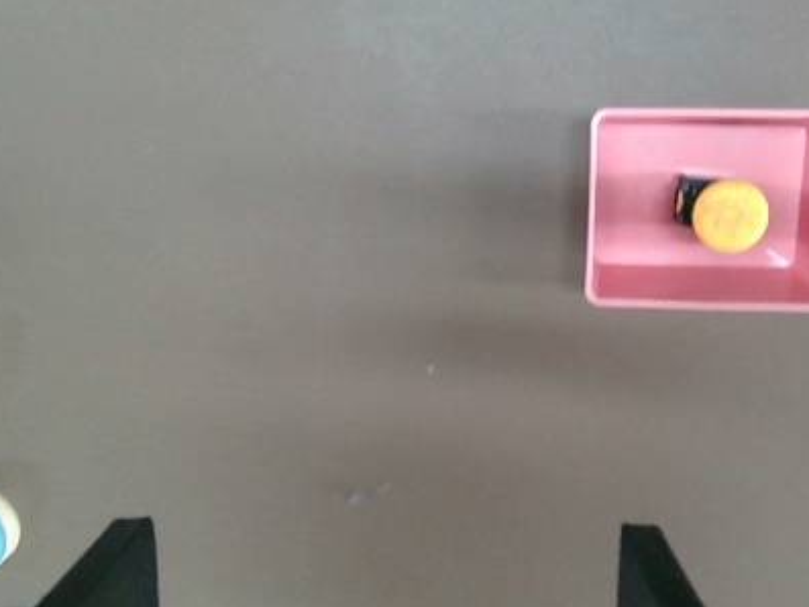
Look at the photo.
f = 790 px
The pink box appears at a camera distance of 50.6cm.
A grasp on the yellow button requires a jaw opening of about 3.9cm.
